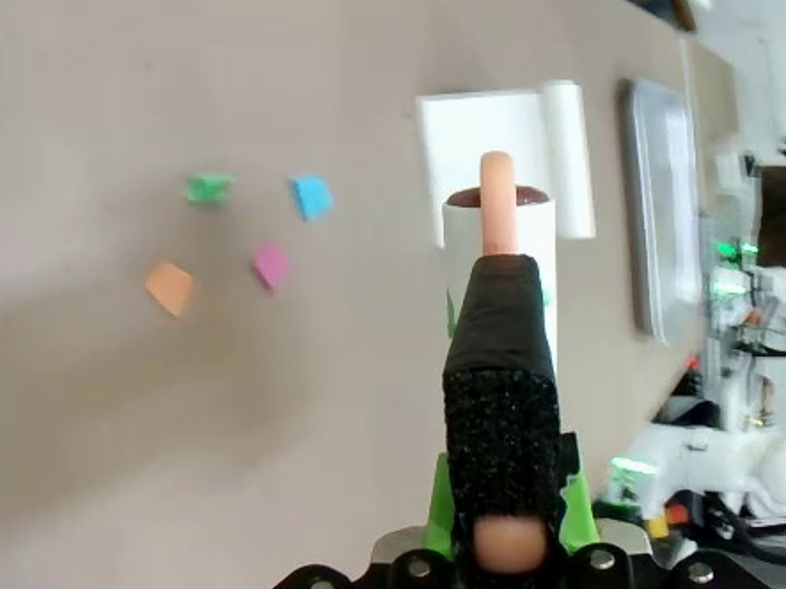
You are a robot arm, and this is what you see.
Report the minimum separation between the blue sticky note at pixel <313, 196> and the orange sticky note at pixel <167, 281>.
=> 79 millimeters.
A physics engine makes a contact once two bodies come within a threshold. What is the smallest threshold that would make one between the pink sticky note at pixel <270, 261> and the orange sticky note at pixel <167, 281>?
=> 40 millimeters.
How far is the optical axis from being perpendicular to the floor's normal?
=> 39°.
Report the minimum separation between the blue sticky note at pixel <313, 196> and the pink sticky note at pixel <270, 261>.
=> 26 millimeters.
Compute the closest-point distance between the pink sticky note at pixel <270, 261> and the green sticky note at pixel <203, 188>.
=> 33 millimeters.
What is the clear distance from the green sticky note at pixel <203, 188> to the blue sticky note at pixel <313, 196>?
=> 44 millimeters.
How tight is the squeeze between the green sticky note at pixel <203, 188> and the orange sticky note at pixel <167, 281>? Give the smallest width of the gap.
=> 30 millimeters.
